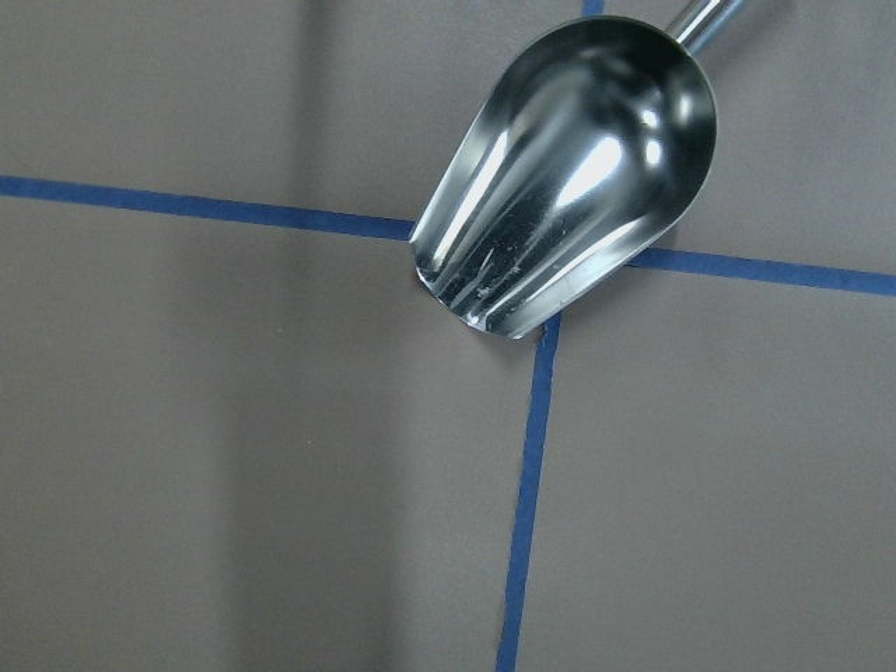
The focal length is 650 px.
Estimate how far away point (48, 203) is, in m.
0.33
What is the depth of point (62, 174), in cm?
33.0
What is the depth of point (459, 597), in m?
0.34
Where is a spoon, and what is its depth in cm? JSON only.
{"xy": [583, 157], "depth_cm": 30.1}
